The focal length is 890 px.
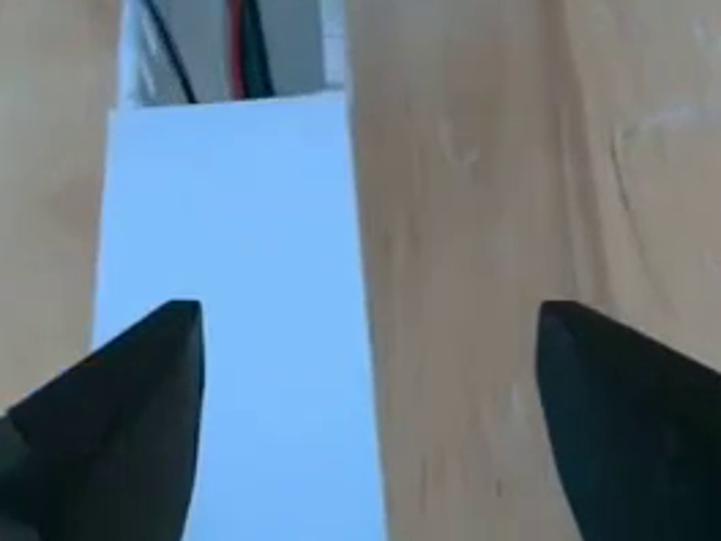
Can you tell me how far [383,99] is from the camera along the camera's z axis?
24.6cm

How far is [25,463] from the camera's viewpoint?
0.066 m

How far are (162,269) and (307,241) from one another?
2.8 cm

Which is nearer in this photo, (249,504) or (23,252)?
(249,504)

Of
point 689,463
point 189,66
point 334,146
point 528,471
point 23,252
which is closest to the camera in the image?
point 689,463

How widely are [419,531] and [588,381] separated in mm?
108

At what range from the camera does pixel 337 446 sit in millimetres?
150

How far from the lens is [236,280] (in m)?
0.164

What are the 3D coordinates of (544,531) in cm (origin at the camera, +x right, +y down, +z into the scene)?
(3.8, 5.4, 19.4)

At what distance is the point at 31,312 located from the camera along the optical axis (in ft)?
0.708

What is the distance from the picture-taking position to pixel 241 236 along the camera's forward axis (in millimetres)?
169

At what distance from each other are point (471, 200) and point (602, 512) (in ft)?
0.470

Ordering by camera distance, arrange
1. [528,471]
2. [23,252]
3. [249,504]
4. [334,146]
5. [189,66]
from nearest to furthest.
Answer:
[249,504] → [334,146] → [528,471] → [23,252] → [189,66]

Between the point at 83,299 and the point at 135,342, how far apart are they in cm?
13.5

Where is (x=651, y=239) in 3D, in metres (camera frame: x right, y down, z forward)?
(0.072, -0.008, 0.226)

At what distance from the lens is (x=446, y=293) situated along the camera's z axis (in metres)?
0.219

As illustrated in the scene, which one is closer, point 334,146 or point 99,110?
point 334,146

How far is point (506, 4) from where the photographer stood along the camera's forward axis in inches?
10.30

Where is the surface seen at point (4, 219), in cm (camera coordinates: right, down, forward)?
(-9.4, -1.3, 22.8)

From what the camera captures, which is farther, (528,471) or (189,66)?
(189,66)

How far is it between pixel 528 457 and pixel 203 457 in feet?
0.268

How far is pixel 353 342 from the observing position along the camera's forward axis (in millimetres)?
159

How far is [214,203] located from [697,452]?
0.114 meters
